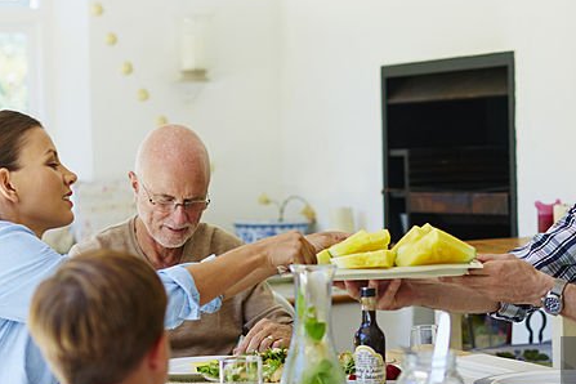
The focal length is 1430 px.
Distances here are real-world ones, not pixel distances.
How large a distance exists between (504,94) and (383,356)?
3158 millimetres

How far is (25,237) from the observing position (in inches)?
92.0

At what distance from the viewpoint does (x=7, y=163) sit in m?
2.44

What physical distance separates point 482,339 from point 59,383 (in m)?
3.16

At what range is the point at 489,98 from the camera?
6.00 m

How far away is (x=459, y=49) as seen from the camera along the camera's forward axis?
5.73 m

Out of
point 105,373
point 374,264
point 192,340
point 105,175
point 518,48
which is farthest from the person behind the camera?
point 105,175

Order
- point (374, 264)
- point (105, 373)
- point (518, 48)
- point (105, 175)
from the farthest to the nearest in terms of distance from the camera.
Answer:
point (105, 175)
point (518, 48)
point (374, 264)
point (105, 373)

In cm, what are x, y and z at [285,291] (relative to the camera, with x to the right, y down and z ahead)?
(-1, 37, 536)

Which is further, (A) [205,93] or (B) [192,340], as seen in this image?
(A) [205,93]

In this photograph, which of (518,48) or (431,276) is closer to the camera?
(431,276)

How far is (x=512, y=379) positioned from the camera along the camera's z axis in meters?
2.49

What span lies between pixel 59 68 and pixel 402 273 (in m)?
5.05

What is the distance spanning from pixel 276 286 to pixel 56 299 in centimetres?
375

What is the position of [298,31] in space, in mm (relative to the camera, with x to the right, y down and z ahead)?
(53, -794, 7136)

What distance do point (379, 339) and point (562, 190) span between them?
104 inches

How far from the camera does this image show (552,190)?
16.8ft

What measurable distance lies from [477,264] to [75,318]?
1.17 metres

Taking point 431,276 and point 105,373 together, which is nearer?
point 105,373

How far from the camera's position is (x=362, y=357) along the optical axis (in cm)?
234

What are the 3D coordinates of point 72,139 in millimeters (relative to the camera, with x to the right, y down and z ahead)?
(-1045, -253, 7130)

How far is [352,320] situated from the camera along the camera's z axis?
508 centimetres

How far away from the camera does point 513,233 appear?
544 centimetres
